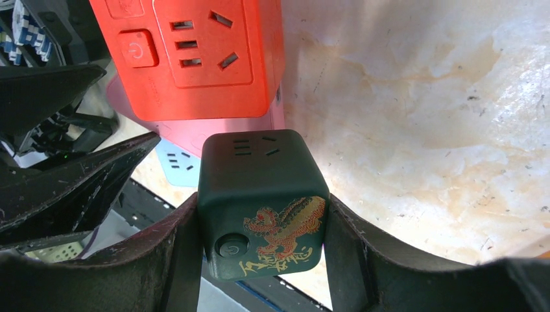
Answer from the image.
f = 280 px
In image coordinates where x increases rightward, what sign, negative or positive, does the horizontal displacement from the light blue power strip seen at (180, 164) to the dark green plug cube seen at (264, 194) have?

positive

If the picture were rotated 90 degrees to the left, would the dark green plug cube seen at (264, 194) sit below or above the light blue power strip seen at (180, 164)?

above

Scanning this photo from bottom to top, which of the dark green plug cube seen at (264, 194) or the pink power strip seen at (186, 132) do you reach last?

the pink power strip

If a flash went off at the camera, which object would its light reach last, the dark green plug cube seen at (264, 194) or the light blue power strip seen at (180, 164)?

the light blue power strip

